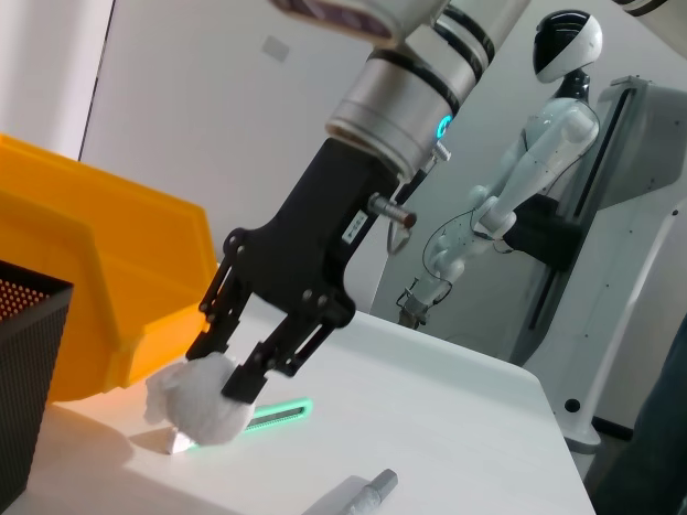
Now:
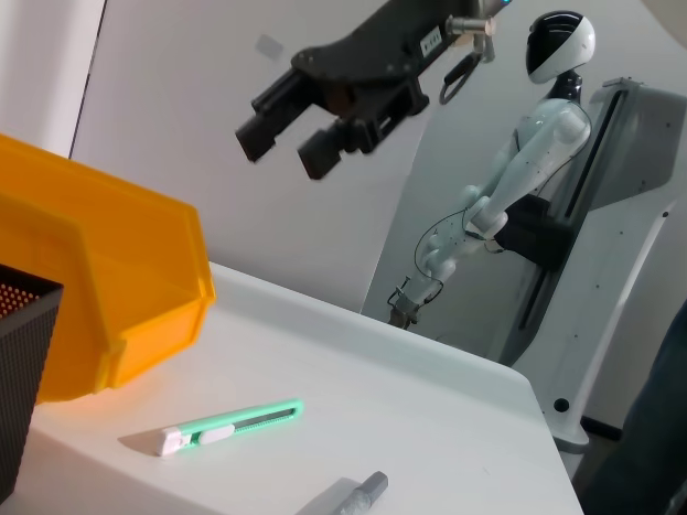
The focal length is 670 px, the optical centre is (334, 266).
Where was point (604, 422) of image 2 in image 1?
[615, 423]
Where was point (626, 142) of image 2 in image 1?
[635, 141]
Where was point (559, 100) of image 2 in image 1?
[567, 99]
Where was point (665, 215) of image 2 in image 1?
[675, 214]
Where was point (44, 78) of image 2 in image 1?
[53, 82]
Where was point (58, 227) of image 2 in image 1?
[68, 227]
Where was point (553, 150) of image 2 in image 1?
[561, 149]
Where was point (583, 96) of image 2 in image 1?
[591, 95]
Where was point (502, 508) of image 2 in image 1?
[512, 506]
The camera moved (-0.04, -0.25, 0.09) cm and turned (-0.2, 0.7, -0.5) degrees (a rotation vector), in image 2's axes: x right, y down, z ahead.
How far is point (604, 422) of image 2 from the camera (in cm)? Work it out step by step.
Match in image 1: (615, 423)
Lens distortion: small
Without the rotation = (615, 423) rotated by (0.2, -0.7, 0.5) degrees = (604, 422)
Disparity in x = 604 − 604 = 0 px, too small to triangulate
Estimated depth ≈ 275.4 cm
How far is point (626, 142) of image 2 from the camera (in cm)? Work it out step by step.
Match in image 1: (635, 141)
Lens distortion: small
Without the rotation = (635, 141) rotated by (0.2, -0.7, 0.5) degrees = (626, 142)
Disparity in x = 626 − 626 = 0 px, too small to triangulate
Estimated depth ≈ 187.6 cm
